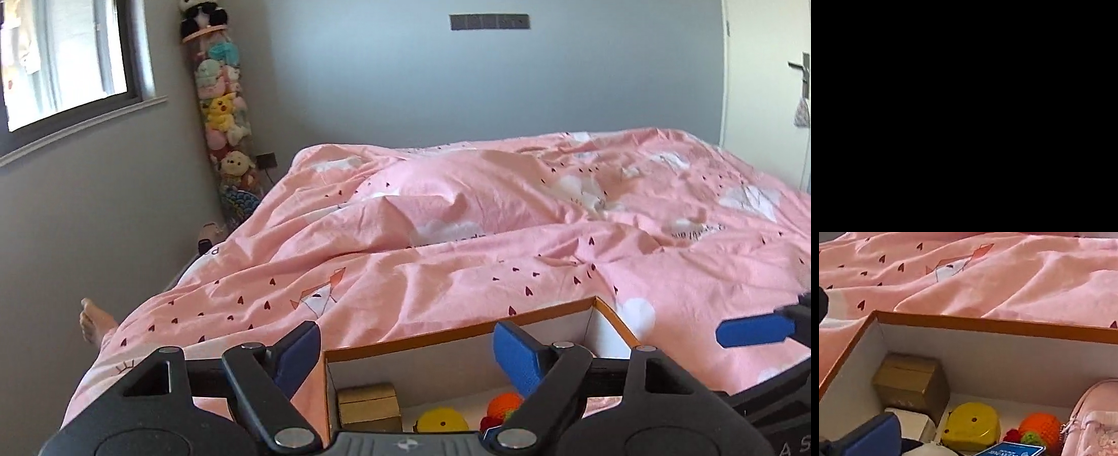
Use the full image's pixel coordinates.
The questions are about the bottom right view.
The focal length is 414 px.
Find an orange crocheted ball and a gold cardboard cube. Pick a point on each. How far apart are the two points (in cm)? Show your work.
Orange crocheted ball: at (1041, 424), depth: about 35.5 cm
Gold cardboard cube: at (912, 383), depth: about 38.1 cm
Gap across the image: about 12.7 cm
Depth gap = 38.1 - 35.5 = 2.6 cm
Distance = sqrt(gap across the image^2 + depth gap^2) = sqrt(12.7^2 + 2.6^2) = 13.0 cm
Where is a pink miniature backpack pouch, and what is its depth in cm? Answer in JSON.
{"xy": [1113, 444], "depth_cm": 31.0}
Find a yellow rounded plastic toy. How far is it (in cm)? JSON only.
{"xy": [972, 427], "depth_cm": 38.3}
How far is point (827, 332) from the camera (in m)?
0.440
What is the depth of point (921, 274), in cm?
61.6
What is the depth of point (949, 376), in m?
0.420
